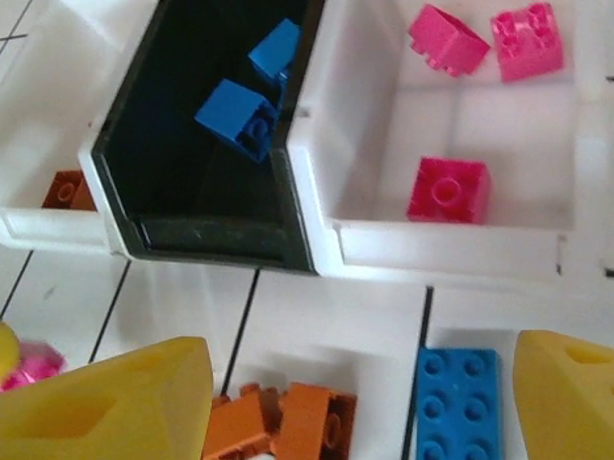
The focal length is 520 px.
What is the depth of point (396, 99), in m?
0.303
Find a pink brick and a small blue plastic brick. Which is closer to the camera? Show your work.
Pink brick: pixel (451, 188), depth ≈ 24.1 cm
Small blue plastic brick: pixel (458, 381), depth ≈ 20.6 cm
Depths: 20.6 < 24.1
Closer to the camera: small blue plastic brick
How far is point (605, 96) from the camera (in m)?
0.175
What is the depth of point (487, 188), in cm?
24.4
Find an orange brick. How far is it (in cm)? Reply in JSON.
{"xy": [312, 442], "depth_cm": 20.6}
